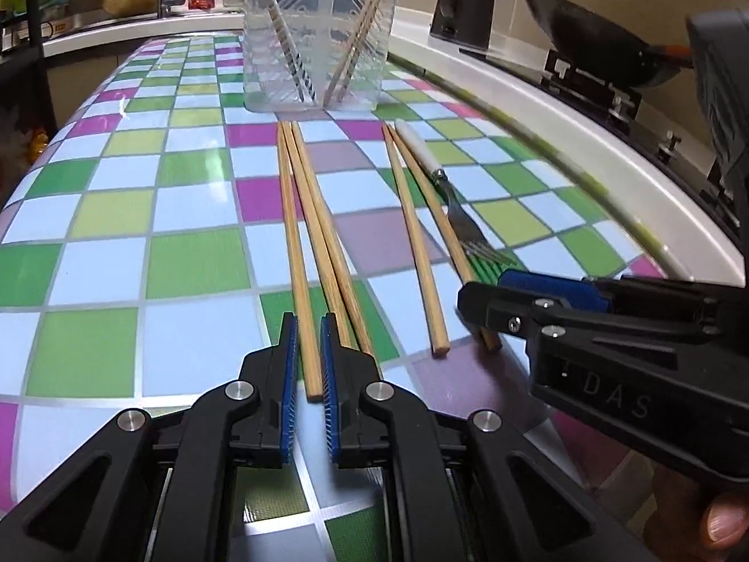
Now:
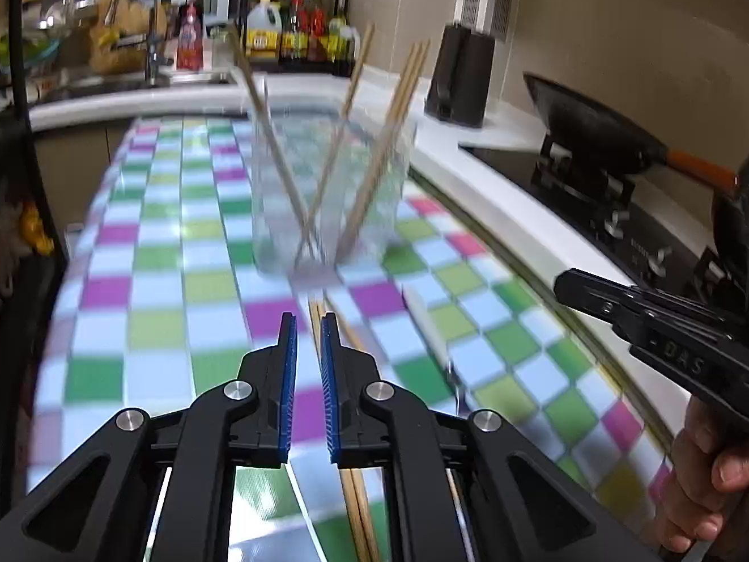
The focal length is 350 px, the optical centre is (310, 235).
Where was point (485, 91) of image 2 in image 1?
[490, 15]
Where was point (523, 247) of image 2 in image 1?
[523, 113]
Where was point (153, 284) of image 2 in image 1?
[141, 119]
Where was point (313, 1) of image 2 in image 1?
out of view
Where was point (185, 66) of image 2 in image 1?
[197, 5]
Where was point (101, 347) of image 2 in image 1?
[77, 158]
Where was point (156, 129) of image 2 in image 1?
[164, 42]
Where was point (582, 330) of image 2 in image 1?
[594, 190]
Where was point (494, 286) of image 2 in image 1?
[494, 140]
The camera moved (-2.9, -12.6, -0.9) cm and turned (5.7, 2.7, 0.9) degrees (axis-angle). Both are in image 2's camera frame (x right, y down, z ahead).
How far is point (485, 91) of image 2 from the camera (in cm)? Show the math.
Same point in image 1: (490, 15)
Lens distortion: too large to triangulate
Estimated depth ≈ 72.3 cm
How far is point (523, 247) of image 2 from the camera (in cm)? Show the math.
Same point in image 1: (523, 113)
Lens distortion: too large to triangulate
Estimated depth ≈ 36.8 cm
